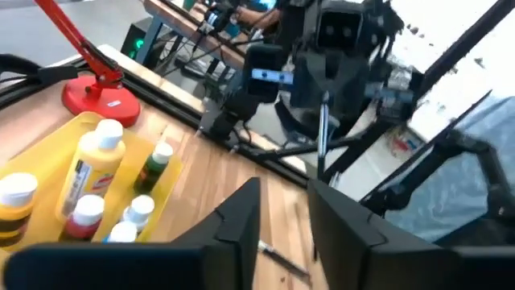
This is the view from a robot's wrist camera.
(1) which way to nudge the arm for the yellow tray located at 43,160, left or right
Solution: Left.
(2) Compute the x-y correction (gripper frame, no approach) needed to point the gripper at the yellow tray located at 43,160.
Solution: 32.1 centimetres to the left and 9.0 centimetres down.
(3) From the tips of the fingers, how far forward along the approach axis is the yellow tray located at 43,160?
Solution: 24.5 centimetres.
